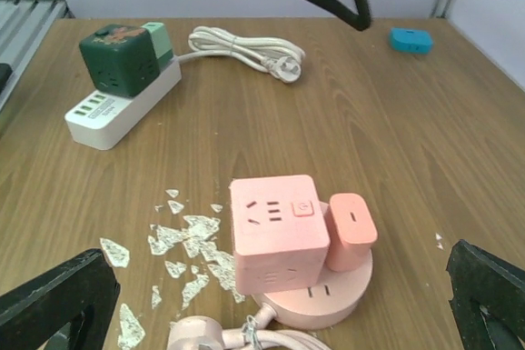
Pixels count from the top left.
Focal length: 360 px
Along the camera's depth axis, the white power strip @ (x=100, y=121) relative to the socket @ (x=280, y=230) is farther.
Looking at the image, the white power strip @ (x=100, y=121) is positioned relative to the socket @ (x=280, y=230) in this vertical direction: up.
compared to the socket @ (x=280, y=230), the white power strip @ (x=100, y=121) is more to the left in this shot.
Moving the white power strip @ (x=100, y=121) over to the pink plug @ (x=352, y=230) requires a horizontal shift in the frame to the right.
